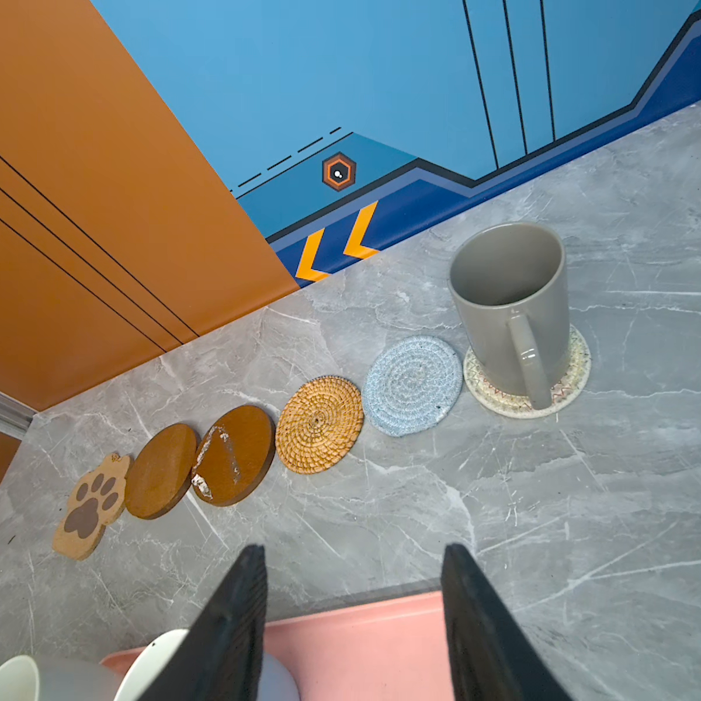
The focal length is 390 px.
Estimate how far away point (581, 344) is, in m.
0.342
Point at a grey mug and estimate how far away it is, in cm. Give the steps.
Position in the image: (511, 261)
Edges: (505, 223), (514, 394)
Size in the image = √((514 − 505)² + (394 − 223)²) = 171 px
Physical size ≈ 13.0 cm
Distance = focal length × physical size ÷ size in the image = 390 × 13.0 ÷ 171 = 29.6 cm
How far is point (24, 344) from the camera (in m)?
0.654
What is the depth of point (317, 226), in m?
0.551
